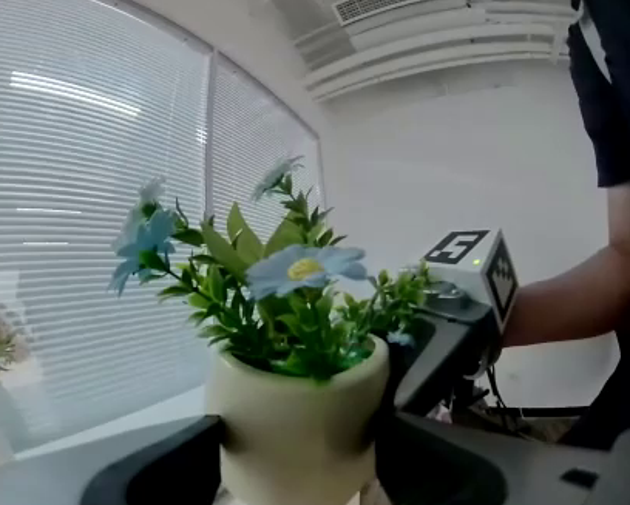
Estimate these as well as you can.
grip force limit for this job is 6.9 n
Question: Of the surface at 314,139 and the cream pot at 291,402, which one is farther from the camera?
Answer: the surface at 314,139

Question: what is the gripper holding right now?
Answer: a cream pot with a fake-looking flower plant

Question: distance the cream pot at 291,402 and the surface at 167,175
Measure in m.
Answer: 0.901m

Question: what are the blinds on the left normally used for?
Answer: they're used to block or control the light coming through a window.

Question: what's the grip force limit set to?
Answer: the grip force limit is 6.9 n.

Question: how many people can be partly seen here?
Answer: one person

